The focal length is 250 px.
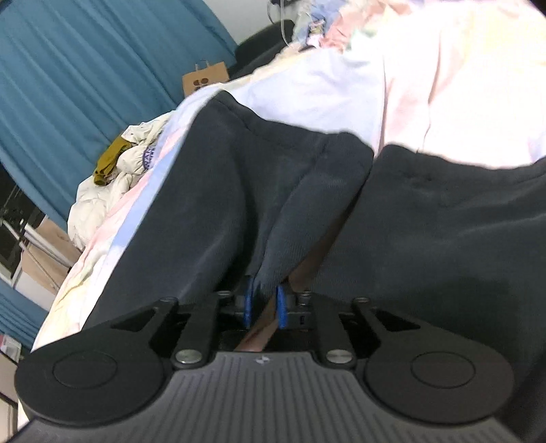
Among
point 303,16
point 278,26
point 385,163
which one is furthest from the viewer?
point 278,26

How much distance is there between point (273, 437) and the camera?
0.035m

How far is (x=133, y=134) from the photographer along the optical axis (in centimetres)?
113.6

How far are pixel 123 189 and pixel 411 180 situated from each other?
118.5 cm

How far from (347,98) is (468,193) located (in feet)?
0.520

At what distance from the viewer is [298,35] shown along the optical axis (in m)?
0.796

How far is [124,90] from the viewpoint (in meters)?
1.298

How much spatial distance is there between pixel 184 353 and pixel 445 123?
0.296 m

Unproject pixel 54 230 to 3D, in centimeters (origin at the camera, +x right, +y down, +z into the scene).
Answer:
(-134.2, 6.9, 119.9)

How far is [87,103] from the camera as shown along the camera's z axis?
117.8cm

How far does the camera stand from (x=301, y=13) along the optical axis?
0.798 metres

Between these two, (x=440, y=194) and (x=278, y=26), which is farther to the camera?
(x=278, y=26)

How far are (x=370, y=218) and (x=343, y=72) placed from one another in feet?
0.593

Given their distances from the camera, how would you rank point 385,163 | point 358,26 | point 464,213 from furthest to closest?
point 358,26 > point 385,163 > point 464,213

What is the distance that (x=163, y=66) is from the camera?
4.561 feet

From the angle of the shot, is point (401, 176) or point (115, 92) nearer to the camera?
point (401, 176)

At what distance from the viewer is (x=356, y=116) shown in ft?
0.755

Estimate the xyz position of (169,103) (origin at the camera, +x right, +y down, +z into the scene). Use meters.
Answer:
(-0.637, -0.777, 1.483)

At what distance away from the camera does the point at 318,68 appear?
26.0 cm

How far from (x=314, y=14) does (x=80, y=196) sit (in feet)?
4.958

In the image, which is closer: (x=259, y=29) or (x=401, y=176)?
(x=401, y=176)

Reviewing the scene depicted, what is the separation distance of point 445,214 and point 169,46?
1.878 metres

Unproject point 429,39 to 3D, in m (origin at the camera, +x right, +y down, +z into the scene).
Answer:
(0.219, -0.242, 0.218)
